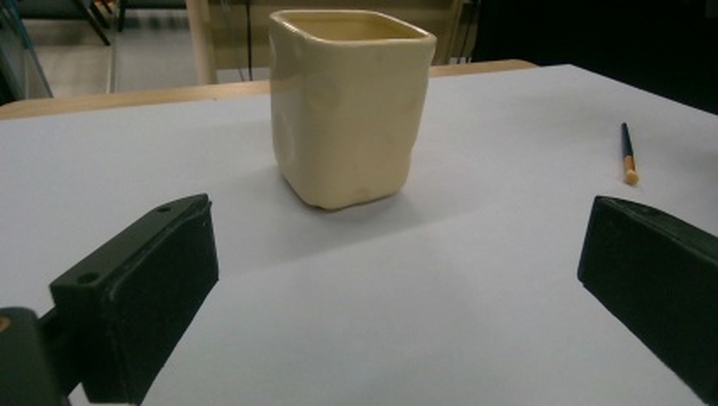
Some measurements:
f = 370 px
Comparing the spot at pixel [302, 274] and the spot at pixel [237, 369], the more distant object is the spot at pixel [302, 274].
Weighing the spot at pixel [534, 142] against the spot at pixel [138, 137] for camera distance, the nearer is the spot at pixel [138, 137].
The z-distance from the camera to the spot at pixel [217, 70] is 1525 mm.
Out of the spot at pixel [500, 100] and the spot at pixel [683, 192], closest to the camera is the spot at pixel [683, 192].
